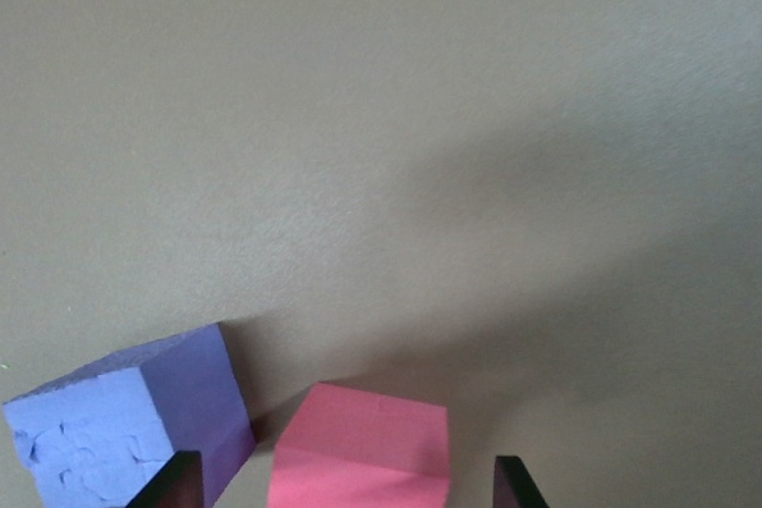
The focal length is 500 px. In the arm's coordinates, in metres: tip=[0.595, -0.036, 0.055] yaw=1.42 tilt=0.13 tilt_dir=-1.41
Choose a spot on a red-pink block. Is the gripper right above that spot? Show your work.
Red-pink block: at (357, 493)
Where the gripper would land: (349, 479)
Offset right in the image ≈ 0.003 m
Offset up in the image ≈ -0.005 m
Image right, in the arm's axes = (cos(yaw), sin(yaw)) = (cos(1.42), sin(1.42)) = (0.150, 0.989)
Image up, in the arm's axes = (-sin(yaw), cos(yaw)) = (-0.989, 0.150)
Move = offset right * image right + offset up * image up = 0.003 * (0.150, 0.989) + (-0.005) * (-0.989, 0.150) = (0.005, 0.002) m
New position = tip + move = (0.595, -0.036) + (0.005, 0.002) = (0.600, -0.034) m
Length of the move = sqrt(0.005^2 + 0.002^2) = 0.005 m
Lined up (within 0.02 m)? 0.005 < 0.02, so yes
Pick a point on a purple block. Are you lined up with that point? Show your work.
Purple block: at (133, 429)
Where the gripper would land: (349, 479)
Offset right in the image ≈ -0.076 m
Offset up in the image ≈ 0.015 m
Image right, in the arm's axes = (cos(yaw), sin(yaw)) = (cos(1.42), sin(1.42)) = (0.150, 0.989)
Image up, in the arm's axes = (-sin(yaw), cos(yaw)) = (-0.989, 0.150)
Move = offset right * image right + offset up * image up = -0.076 * (0.150, 0.989) + 0.015 * (-0.989, 0.150) = (-0.026, -0.073) m
New position = tip + move = (0.595, -0.036) + (-0.026, -0.073) = (0.569, -0.109) m
Length of the move = sqrt((-0.026)^2 + (-0.073)^2) = 0.077 m
Lined up (within 0.02 m)? 0.077 >= 0.02, so no
